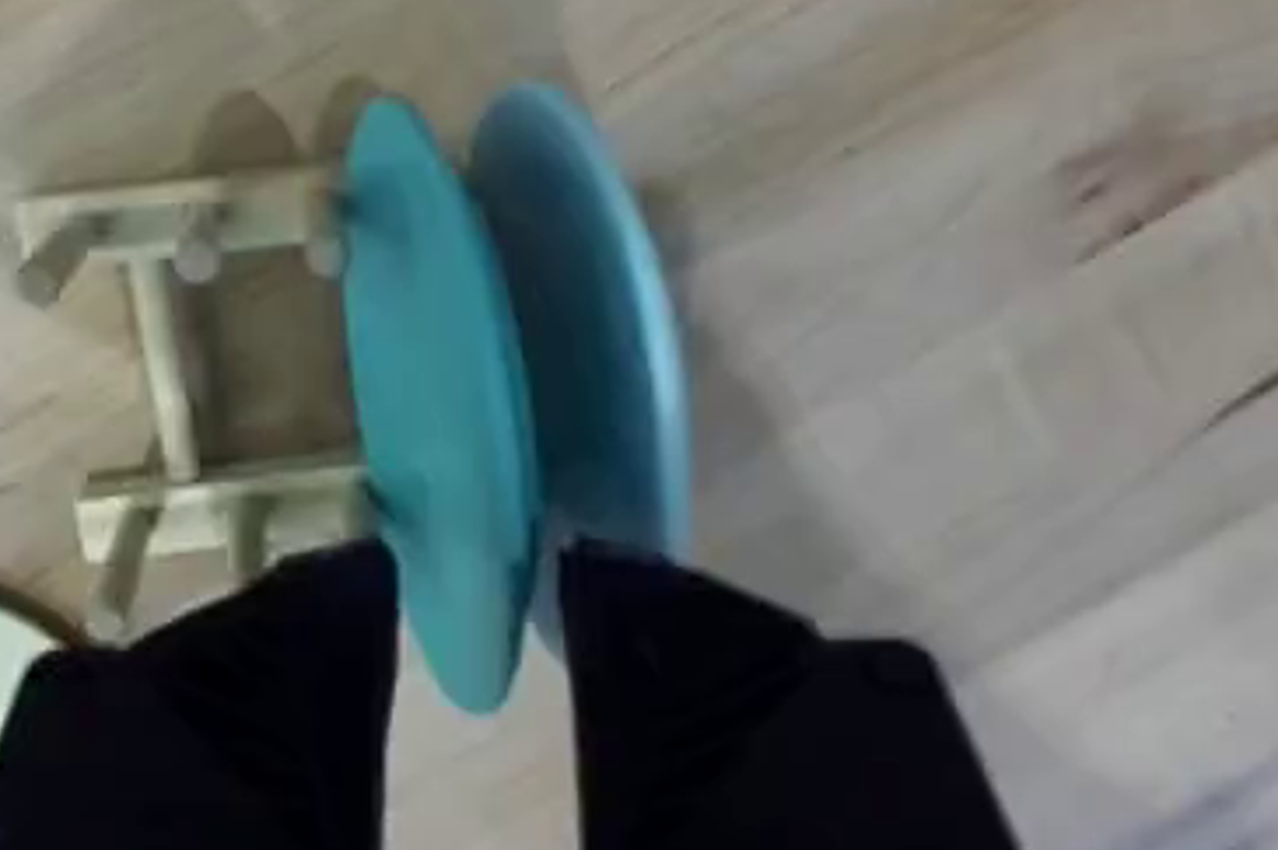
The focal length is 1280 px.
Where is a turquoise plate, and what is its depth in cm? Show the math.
Position in the image: (435, 442)
Opposite edges: (394, 97), (489, 713)
Apparent size = √((489 − 394)² + (713 − 97)²) = 623 px
True size ≈ 10.9 cm
Depth = focal length × true size ÷ apparent size = 1280 × 10.9 ÷ 623 = 22.4 cm
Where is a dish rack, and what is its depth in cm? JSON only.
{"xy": [166, 369], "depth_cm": 28.5}
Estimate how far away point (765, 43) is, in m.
0.291
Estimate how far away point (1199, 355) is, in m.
0.331
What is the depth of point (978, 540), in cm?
34.0
